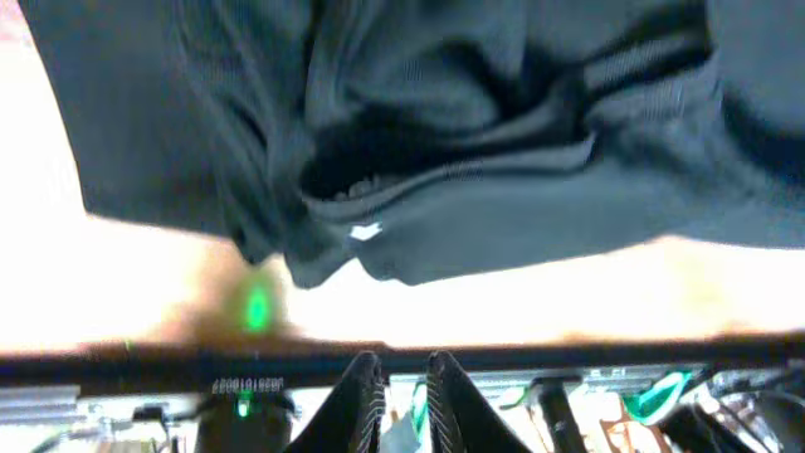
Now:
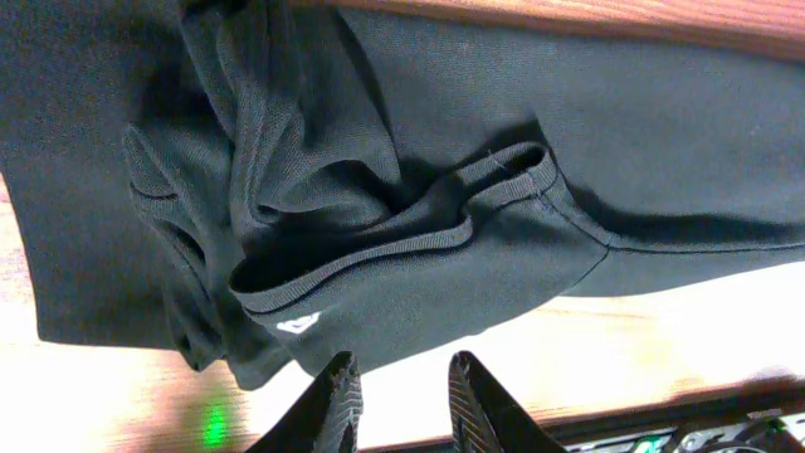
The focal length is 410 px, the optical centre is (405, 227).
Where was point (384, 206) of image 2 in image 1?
[495, 107]
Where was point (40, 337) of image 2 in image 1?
[86, 209]
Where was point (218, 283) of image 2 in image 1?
[279, 176]
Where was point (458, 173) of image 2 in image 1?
[587, 68]
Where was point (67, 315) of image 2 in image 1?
[111, 188]
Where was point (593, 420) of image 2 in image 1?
[630, 346]
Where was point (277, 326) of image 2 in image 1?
[342, 231]
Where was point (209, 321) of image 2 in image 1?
[266, 215]
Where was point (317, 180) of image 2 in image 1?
[421, 61]
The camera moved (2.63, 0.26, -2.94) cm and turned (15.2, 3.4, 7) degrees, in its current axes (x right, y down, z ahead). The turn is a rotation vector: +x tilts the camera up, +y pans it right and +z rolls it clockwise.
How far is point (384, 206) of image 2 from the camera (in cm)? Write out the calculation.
Same point in image 1: (495, 107)
Lens distortion: small
With the camera's turn undone = (495, 107) rotated by (-15.2, -3.4, -7) degrees = (458, 211)
Shift in x = 458 − 384 = 74 px
Pixels from centre = 458 − 405 = 53 px
Depth = (focal length × move right − pixels from centre × move ahead) / shift = (410 × 2.63 − 53 × (-2.94)) / 74 = (1078.3 − (-155.82)) / 74 = 1234.12 / 74 = 16.7 cm
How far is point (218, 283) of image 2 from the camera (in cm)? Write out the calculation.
Same point in image 1: (279, 176)
Lens distortion: small
With the camera's turn undone = (279, 176) rotated by (-15.2, -3.4, -7) degrees = (252, 303)
Shift in x = 252 − 218 = 34 px
Pixels from centre = 252 − 405 = -153 px
Depth = (focal length × move right − pixels from centre × move ahead) / shift = (410 × 2.63 − (-153) × (-2.94)) / 34 = (1078.3 − 449.82) / 34 = 628.48 / 34 = 18.5 cm
